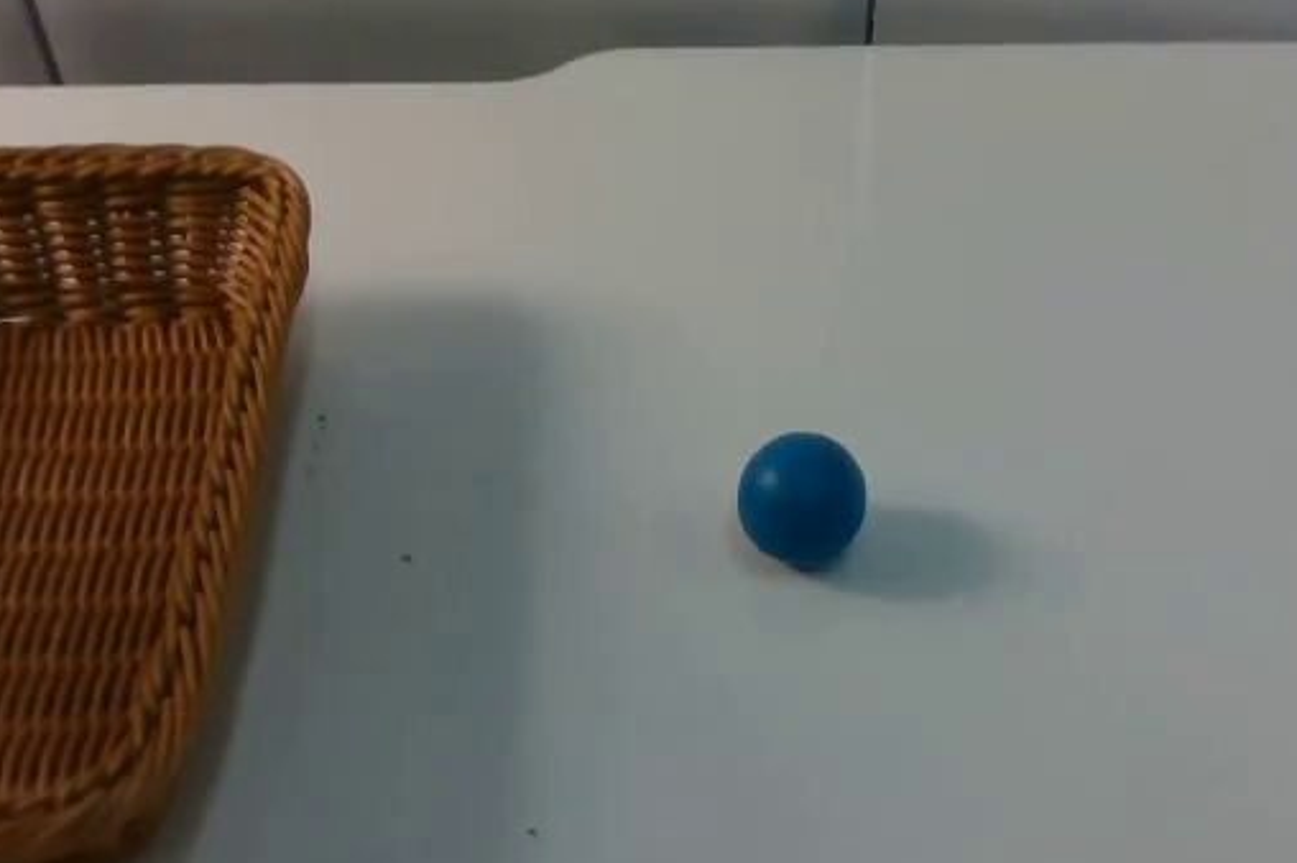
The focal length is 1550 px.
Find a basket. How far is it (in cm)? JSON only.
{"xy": [80, 491], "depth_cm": 52.7}
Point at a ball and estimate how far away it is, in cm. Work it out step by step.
Location: (802, 499)
Edge pixels: (771, 558), (831, 440)
Apparent span = √((831 − 771)² + (558 − 440)²) = 132 px
True span ≈ 4.3 cm
Distance from the camera = focal length × true span / apparent span = 1550 × 4.3 / 132 = 50.5 cm
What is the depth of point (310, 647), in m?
0.497
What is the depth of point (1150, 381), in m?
0.578
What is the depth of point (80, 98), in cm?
70.3
